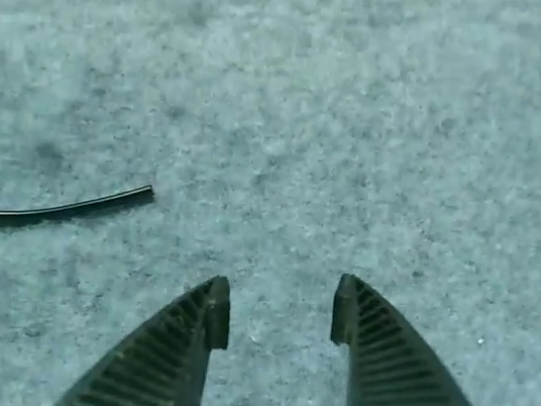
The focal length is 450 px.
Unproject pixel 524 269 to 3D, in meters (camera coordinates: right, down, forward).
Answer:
(0.094, 0.025, 0.166)

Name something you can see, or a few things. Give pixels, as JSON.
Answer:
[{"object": "black cable", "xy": [45, 210]}]

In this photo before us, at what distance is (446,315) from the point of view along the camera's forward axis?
165 mm

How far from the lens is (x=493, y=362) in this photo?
0.165 meters

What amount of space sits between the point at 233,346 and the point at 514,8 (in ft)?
0.530

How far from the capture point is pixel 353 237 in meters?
0.163

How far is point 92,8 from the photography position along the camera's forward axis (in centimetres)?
15.9

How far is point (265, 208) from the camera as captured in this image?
16.2 centimetres

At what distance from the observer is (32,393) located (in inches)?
6.18

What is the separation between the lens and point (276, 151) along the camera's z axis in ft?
0.531

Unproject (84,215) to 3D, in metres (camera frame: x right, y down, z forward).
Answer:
(-0.066, 0.004, 0.158)

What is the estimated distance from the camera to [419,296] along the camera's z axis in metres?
0.164

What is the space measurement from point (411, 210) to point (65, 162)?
0.125 meters

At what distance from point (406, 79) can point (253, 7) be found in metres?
0.061

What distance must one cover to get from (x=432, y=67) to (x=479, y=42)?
0.065ft
